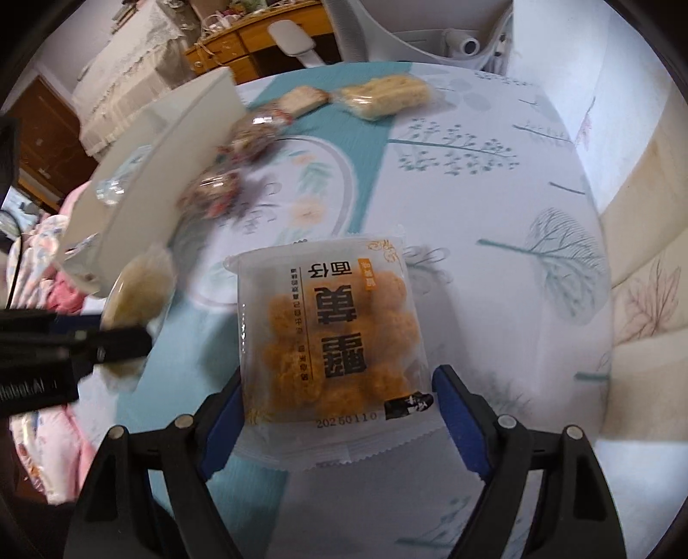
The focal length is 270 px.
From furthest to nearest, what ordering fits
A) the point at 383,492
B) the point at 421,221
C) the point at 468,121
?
the point at 468,121, the point at 421,221, the point at 383,492

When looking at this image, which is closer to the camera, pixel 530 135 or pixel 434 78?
pixel 530 135

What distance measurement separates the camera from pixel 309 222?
20.8 centimetres

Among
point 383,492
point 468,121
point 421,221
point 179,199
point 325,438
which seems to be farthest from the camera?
point 179,199

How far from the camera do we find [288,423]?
9.6cm

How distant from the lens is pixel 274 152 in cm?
24.8

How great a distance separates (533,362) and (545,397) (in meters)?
0.027

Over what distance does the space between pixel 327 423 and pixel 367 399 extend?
1.9 cm

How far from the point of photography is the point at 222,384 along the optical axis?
182 mm

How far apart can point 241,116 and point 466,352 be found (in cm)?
37.3

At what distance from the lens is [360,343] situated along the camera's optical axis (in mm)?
109

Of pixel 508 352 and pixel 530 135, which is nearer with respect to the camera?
pixel 508 352

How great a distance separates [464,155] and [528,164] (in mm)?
68

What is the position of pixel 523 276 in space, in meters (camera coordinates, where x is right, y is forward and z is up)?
(0.128, 0.159, 0.014)

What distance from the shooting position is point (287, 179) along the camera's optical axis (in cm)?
22.9

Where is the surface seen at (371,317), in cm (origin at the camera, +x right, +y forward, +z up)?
(1.1, 11.3, -0.9)

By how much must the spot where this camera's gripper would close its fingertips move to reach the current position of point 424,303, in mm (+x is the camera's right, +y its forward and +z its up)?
(51, 40, 31)

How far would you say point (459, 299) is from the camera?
0.541 feet

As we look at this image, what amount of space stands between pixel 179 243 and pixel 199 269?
0.057 m

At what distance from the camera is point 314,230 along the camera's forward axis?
0.668 feet

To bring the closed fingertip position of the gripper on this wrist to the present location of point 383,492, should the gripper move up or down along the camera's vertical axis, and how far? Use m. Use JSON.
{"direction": "down", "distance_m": 0.092}

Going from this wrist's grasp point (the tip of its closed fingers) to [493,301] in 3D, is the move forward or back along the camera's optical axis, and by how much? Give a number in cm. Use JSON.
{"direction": "forward", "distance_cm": 3.0}

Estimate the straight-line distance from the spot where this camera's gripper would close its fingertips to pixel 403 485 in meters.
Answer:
0.094

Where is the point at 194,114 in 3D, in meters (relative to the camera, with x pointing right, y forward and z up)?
(-0.167, 0.203, 0.201)

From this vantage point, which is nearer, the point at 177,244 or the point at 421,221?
the point at 421,221

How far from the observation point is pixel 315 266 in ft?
0.396
